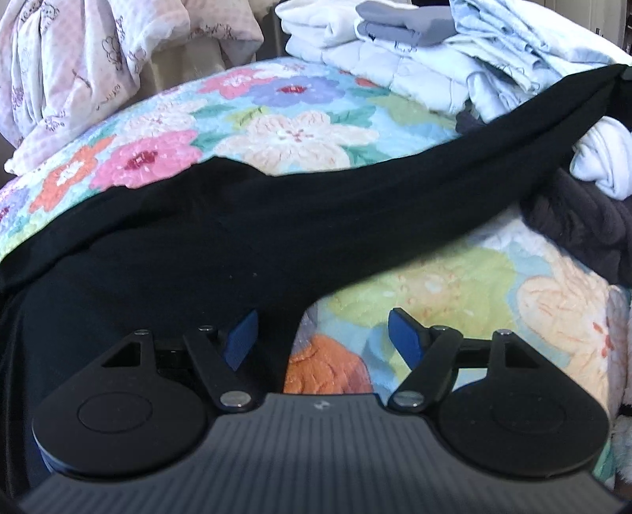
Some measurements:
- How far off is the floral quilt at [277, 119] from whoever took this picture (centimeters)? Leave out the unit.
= 34.4
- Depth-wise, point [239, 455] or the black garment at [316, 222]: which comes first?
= point [239, 455]
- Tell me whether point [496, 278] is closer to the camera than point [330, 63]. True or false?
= True.
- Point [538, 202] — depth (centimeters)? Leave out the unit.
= 19.7
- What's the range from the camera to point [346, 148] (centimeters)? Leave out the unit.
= 28.6
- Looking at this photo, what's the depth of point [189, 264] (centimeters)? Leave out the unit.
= 17.9
